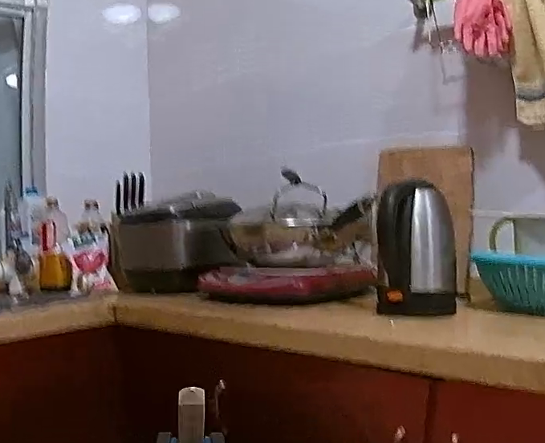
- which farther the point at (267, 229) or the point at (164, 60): The point at (164, 60)
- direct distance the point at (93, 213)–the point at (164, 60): 75 centimetres
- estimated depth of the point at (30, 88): 160 centimetres
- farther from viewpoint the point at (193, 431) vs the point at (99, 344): The point at (99, 344)
